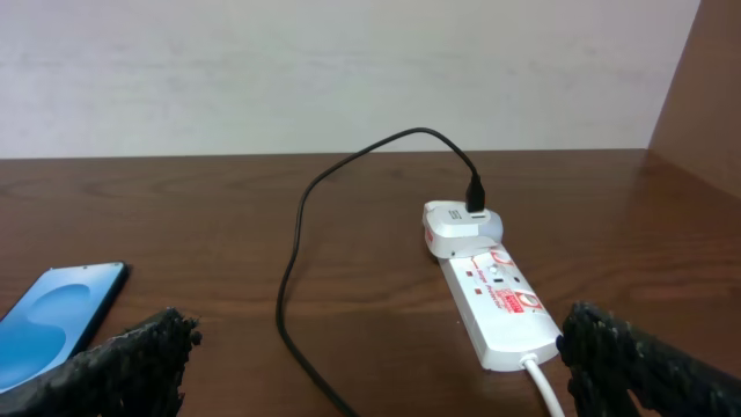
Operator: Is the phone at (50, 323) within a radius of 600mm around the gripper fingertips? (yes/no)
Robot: Yes
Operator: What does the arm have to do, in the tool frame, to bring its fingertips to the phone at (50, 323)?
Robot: 251mm left; 134mm down; 155mm forward
